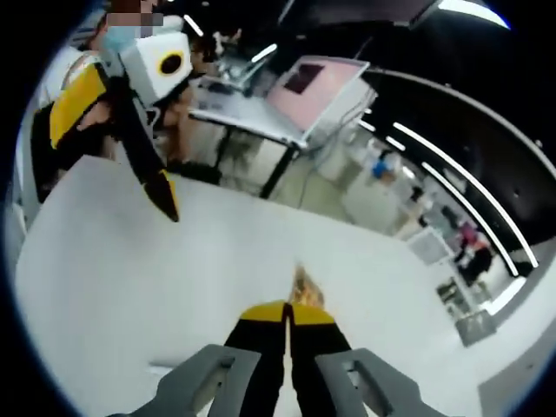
Can you measure the spot at pixel [318, 255] to the spot at pixel [200, 228]? Answer in mm. No need to be exact. Leave out the unit.
221
Is the spot at pixel [425, 140] more remote from the camera than the spot at pixel [272, 214]? True or false?
True.
distance from camera to the spot at pixel [284, 194]? Answer in mm. No need to be exact. Leave out the unit.
2037
